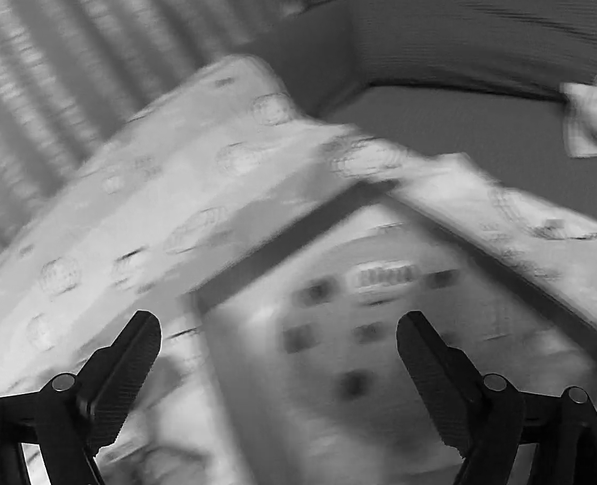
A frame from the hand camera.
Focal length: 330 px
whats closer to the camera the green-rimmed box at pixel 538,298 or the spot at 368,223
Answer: I'd say the green-rimmed box at pixel 538,298.
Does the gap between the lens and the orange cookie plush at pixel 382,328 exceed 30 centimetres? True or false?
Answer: False.
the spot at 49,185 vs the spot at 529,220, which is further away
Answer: The spot at 49,185 is further away.
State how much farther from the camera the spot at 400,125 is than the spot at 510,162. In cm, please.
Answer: Estimated 18.1 centimetres.
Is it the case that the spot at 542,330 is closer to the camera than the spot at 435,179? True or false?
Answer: True.
